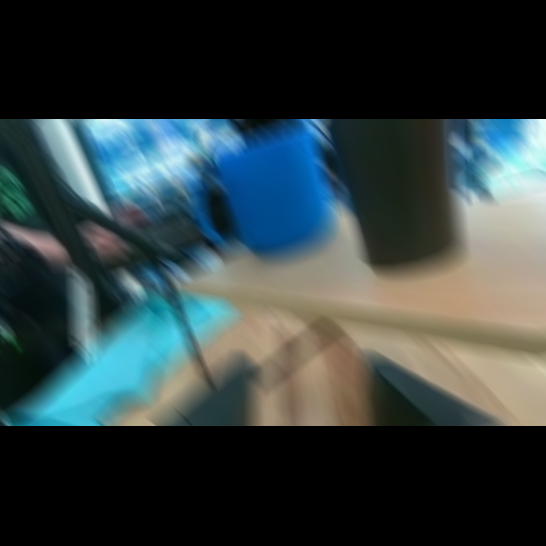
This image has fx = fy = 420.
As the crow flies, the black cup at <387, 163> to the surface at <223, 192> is 6.0 in.
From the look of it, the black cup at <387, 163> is 9.0 in from the camera.
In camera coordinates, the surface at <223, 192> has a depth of 13.5 in.
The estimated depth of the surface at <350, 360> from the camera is 17.9 in.
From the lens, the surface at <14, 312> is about 34.6 in away.
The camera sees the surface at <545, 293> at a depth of 7.2 in.
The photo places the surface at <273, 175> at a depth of 12.6 in.
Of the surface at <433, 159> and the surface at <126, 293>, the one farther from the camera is the surface at <126, 293>.
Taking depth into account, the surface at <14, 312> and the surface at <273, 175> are 31.3 in apart.
